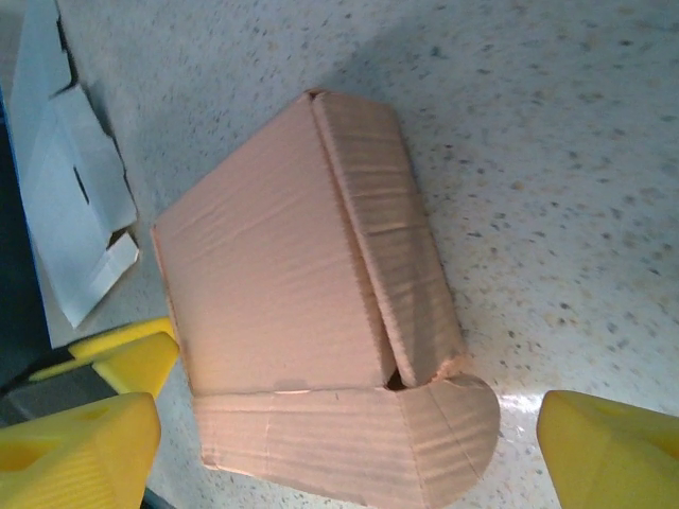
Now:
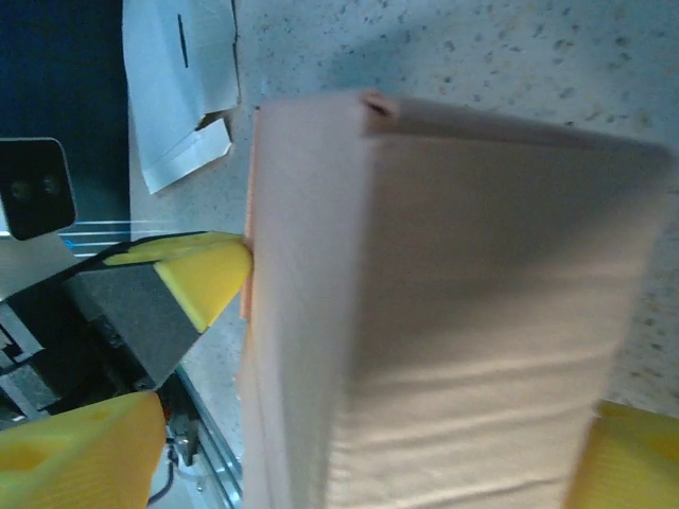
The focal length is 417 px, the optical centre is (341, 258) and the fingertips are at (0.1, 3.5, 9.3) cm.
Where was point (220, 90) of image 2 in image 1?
[120, 212]
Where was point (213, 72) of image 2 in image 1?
[112, 200]
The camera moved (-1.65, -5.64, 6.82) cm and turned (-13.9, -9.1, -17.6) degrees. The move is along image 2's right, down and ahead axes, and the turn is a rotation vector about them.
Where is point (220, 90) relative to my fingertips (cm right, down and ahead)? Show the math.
In image 1: (120, 212)
Lens distortion: small
Corrected for the turn = (120, 212) rotated by (13.9, 9.1, 17.6) degrees = (225, 56)
Disparity in y = 56 - 90 = -34 px
Pixels from centre = 56 - 258 = -202 px
Depth = (focal length × move down - pixels from centre × move ahead) / disparity = (417 × (-5.64) - (-202) × 6.82) / (-34) = (-2351.88 - (-1377.64)) / (-34) = -974.24 / (-34) = 28.7 cm
Right of the camera = (x - centre x) × depth / focal length = (220 - 341) × 28.7 / 417 = -8.3 cm
Down from the camera = (y - centre y) × depth / focal length = (90 - 258) × 28.7 / 417 = -11.6 cm
From the fingertips = (right, down, depth) - fingertips = (-8.3, -11.6, 28.7) - (0.1, 3.5, 9.3) = (-8.4, -15.1, 19.4) cm
Is that point where the fingertips would close? no
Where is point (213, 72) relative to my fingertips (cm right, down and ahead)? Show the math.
In image 1: (112, 200)
Lens distortion: small
Corrected for the turn = (112, 200) rotated by (13.9, 9.1, 17.6) degrees = (220, 41)
Disparity in y = 41 - 72 = -31 px
Pixels from centre = 41 - 258 = -217 px
Depth = (focal length × move down - pixels from centre × move ahead) / disparity = (417 × (-5.64) - (-217) × 6.82) / (-31) = (-2351.88 - (-1479.94)) / (-31) = -871.94 / (-31) = 28.1 cm
Right of the camera ≈ -8.7 cm
Down from the camera ≈ -12.7 cm
From the fingertips = (right, down, depth) - fingertips = (-8.7, -12.7, 28.1) - (0.1, 3.5, 9.3) = (-8.8, -16.2, 18.8) cm
Is that point where the fingertips would close? no
